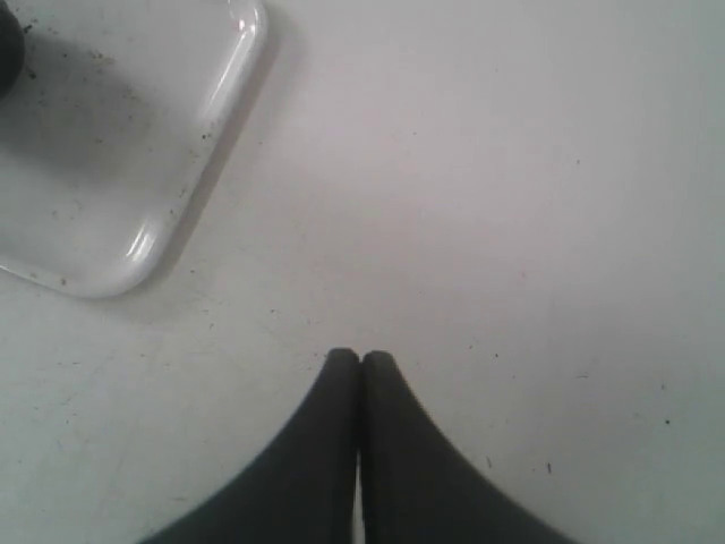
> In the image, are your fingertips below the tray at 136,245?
yes
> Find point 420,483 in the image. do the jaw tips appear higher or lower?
higher
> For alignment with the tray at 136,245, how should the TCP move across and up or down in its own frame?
11.1cm left, 2.6cm down
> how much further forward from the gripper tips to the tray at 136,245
16.7cm
